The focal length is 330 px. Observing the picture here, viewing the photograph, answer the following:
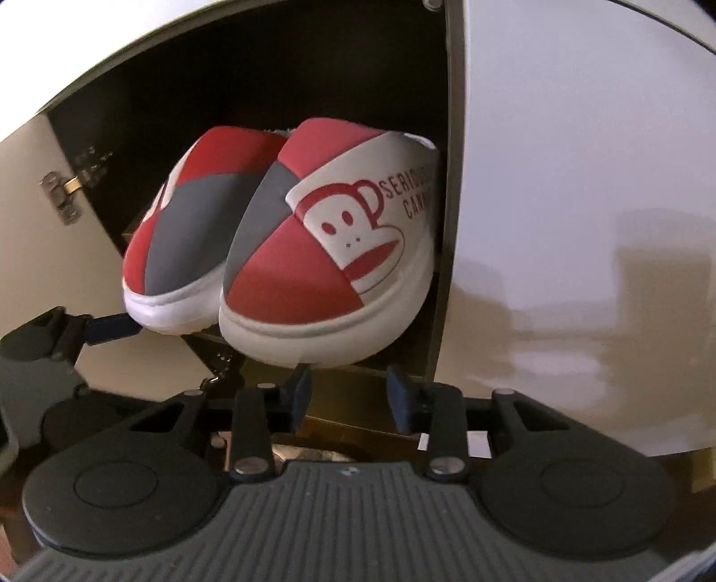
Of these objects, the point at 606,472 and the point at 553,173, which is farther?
the point at 553,173

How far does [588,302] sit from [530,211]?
0.247 feet

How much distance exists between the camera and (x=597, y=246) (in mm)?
137

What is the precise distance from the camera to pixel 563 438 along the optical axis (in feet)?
0.201

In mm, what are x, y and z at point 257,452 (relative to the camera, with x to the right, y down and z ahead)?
(-21, 33, 63)

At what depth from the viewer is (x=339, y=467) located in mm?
61

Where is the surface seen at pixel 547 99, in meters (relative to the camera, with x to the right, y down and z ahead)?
(0.073, -0.075, 0.097)

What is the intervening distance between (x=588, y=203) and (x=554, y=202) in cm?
1.8

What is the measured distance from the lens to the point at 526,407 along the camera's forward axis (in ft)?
0.266

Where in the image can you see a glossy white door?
(582, 179)

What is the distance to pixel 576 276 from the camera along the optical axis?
15.5cm

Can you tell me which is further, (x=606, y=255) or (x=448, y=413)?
(x=606, y=255)

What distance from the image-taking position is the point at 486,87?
10.5cm

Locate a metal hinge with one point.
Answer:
(63, 193)

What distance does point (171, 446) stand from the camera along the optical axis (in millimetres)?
60

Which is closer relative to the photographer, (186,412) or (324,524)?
(324,524)

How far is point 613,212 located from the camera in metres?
0.121

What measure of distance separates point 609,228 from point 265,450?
16.9 cm

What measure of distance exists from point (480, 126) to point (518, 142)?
0.68 inches
